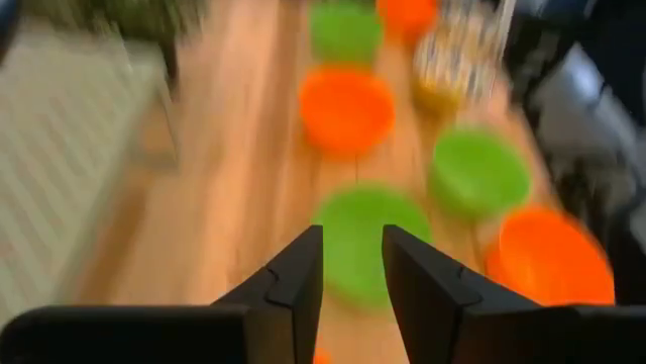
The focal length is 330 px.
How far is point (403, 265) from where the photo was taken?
0.085 metres

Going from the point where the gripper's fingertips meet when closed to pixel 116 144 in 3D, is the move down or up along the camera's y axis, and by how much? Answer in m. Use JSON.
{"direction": "up", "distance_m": 0.045}

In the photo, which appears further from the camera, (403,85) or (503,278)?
(403,85)

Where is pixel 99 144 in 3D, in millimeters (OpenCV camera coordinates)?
(-138, -25, 198)

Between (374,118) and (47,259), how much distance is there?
358 millimetres

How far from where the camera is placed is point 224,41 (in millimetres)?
475

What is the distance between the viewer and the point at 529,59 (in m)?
0.740

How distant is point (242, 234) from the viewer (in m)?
0.326

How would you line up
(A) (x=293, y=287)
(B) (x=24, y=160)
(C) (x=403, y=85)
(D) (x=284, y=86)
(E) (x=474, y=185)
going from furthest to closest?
(C) (x=403, y=85), (D) (x=284, y=86), (E) (x=474, y=185), (B) (x=24, y=160), (A) (x=293, y=287)

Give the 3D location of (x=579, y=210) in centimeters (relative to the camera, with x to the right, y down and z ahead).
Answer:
(32.0, 3.2, 40.7)

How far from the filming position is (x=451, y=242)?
1.193 feet

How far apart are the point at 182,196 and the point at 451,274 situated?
31.8cm

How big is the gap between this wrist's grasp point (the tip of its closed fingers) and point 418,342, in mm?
39

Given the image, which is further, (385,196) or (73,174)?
(385,196)

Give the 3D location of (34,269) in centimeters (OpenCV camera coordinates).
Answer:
(-13.9, 4.0, 15.5)

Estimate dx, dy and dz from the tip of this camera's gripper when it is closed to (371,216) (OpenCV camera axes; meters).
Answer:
(0.040, 0.015, 0.241)

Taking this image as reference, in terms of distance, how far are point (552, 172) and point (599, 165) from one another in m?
0.054

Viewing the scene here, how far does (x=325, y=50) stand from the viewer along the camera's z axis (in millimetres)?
489

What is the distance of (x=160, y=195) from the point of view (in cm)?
33.2

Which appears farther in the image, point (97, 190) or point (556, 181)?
point (556, 181)

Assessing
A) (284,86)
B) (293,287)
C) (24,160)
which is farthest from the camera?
(284,86)

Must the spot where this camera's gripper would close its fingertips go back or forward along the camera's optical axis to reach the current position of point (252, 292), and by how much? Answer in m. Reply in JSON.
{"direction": "back", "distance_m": 0.047}

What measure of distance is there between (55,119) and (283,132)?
235mm

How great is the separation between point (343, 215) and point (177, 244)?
166 mm

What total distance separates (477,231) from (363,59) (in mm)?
299

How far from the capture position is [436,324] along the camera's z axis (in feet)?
0.221

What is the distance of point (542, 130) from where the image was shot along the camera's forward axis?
49.6cm
